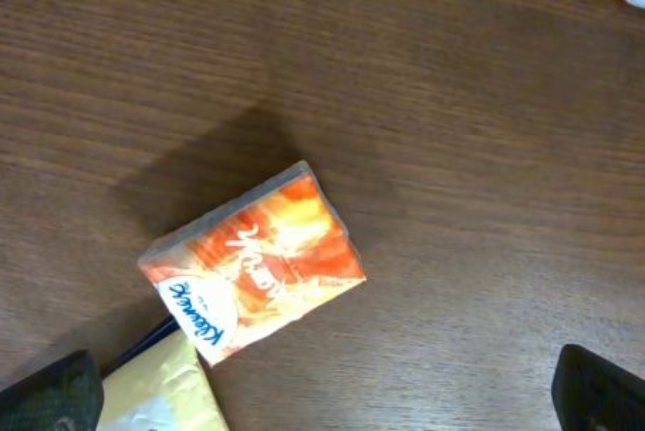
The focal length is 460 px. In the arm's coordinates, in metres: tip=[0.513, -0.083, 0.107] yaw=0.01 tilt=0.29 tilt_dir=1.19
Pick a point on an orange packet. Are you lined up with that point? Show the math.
Orange packet: at (259, 263)
Where the gripper would land: (304, 258)
Error right in the image ≈ -0.017 m
Error up in the image ≈ -0.002 m
Image right, in the arm's axes = (cos(yaw), sin(yaw)) = (cos(0.01), sin(0.01)) = (1.000, 0.010)
Image up, in the arm's axes = (-sin(yaw), cos(yaw)) = (-0.010, 1.000)
Move = error right * image right + error up * image up = -0.017 * (1.000, 0.010) + (-0.002) * (-0.010, 1.000) = (-0.017, -0.002) m
New position = tip + move = (0.513, -0.083) + (-0.017, -0.002) = (0.496, -0.085) m
Distance to move = sqrt((-0.017)^2 + (-0.002)^2) = 0.017 m
Lined up (within 0.02 m)? 0.017 < 0.02, so yes
